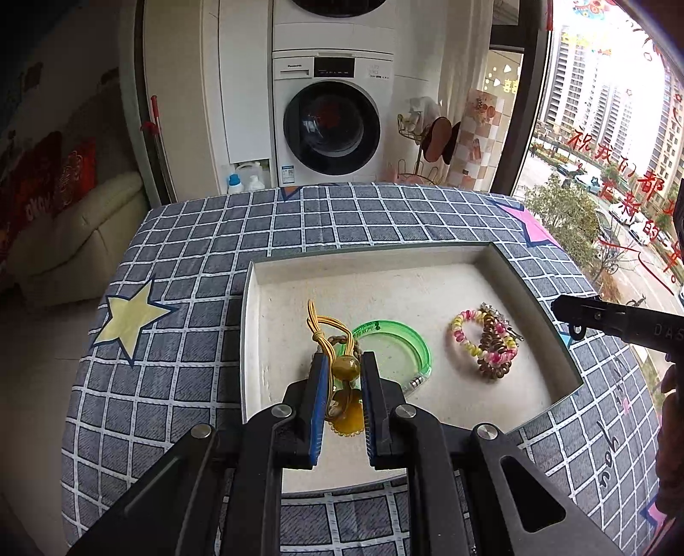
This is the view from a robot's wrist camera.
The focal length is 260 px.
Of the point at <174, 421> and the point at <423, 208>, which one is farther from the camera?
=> Between the point at <423, 208> and the point at <174, 421>, the more distant from the lens is the point at <423, 208>.
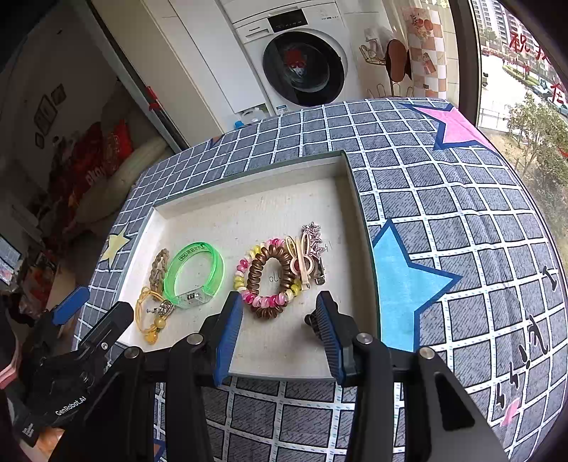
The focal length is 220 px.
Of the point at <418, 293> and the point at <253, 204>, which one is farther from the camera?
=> Between the point at <253, 204> and the point at <418, 293>, the more distant from the lens is the point at <253, 204>.
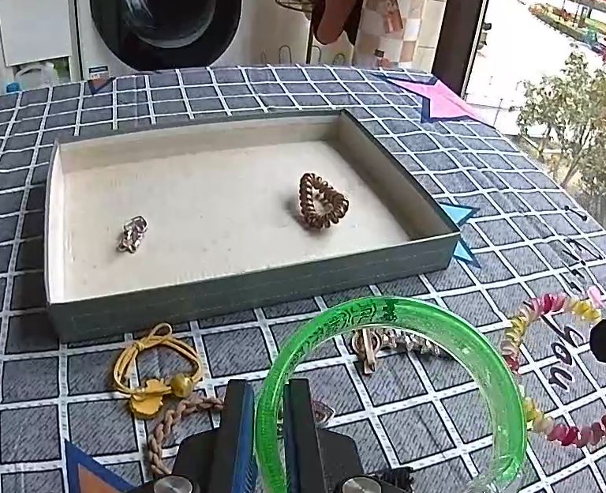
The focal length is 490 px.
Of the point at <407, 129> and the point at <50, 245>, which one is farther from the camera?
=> Between the point at <50, 245> and the point at <407, 129>, the more distant from the lens is the point at <407, 129>.
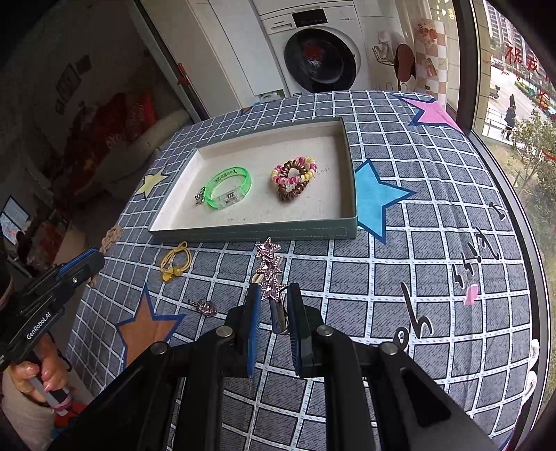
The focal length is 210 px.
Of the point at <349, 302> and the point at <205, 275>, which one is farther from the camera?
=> Between the point at <205, 275> and the point at <349, 302>, the more distant from the lens is the point at <205, 275>.
